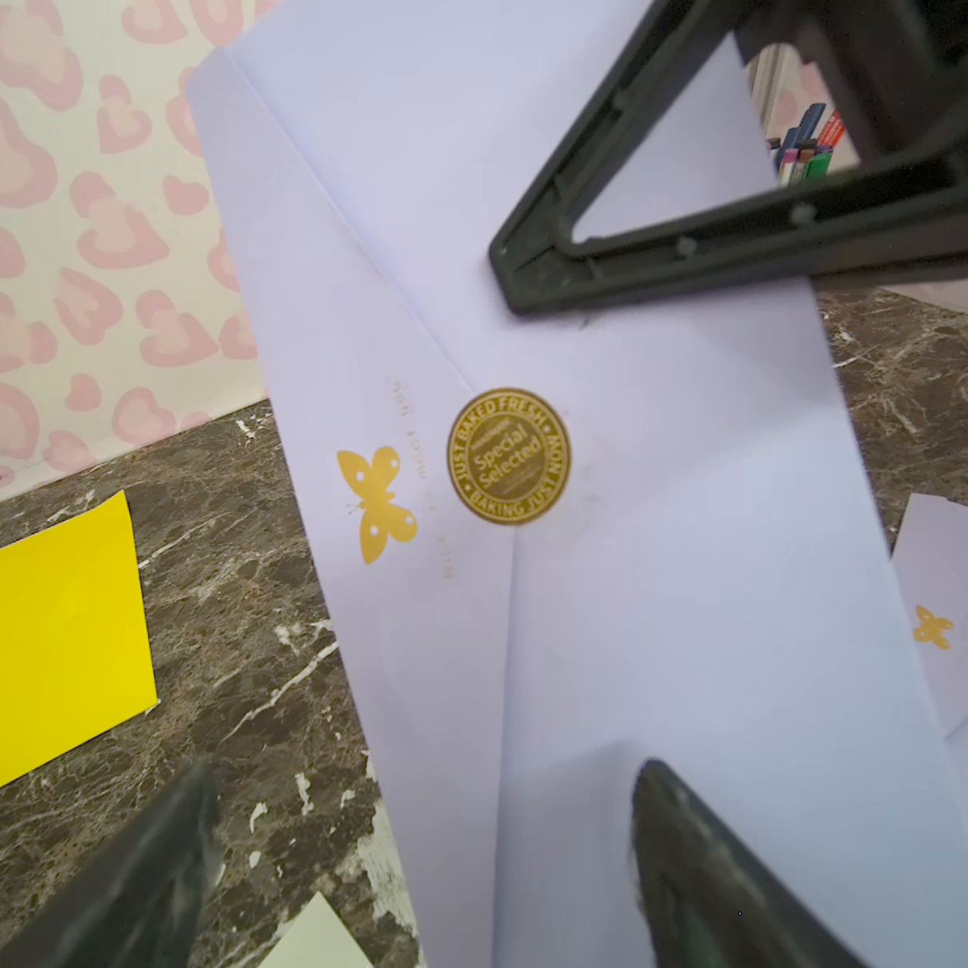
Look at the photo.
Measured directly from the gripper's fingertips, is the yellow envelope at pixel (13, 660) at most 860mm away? Yes.
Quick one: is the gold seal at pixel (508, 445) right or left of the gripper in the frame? Right.
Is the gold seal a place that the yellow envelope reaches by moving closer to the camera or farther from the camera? Closer.
